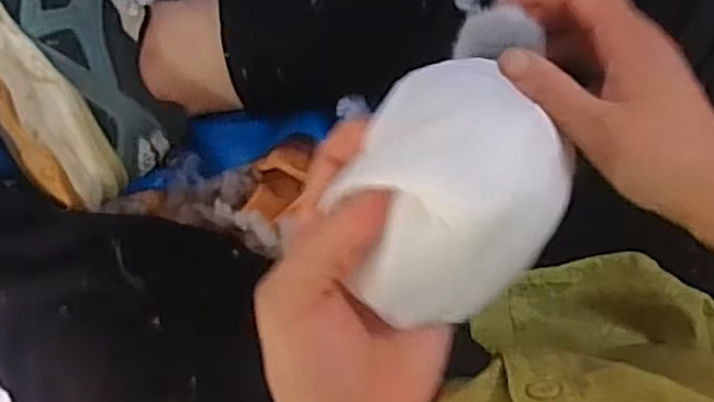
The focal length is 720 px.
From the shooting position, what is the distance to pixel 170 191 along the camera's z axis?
0.56 metres

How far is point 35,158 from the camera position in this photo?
479 mm

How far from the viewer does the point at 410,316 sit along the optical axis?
0.935 ft

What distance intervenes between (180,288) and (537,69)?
273 millimetres

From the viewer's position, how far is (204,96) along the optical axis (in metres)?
0.53

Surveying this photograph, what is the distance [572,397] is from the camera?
26.7 cm

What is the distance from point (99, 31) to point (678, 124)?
38.9 centimetres

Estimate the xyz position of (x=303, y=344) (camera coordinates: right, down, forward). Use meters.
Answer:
(-0.019, 0.055, 0.278)

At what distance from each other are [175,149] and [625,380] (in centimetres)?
39.7

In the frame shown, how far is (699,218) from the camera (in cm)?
30.0

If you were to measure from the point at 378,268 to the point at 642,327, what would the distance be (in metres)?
0.23

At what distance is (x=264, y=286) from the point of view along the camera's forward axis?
27.7 cm

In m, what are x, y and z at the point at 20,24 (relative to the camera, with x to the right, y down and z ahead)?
(-0.223, -0.119, 0.514)

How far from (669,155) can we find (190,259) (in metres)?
0.30

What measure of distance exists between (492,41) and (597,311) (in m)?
0.20

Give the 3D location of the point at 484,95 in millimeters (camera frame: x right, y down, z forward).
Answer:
(50, -41, 270)

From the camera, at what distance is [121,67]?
1.696 ft

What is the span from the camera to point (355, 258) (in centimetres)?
26.7
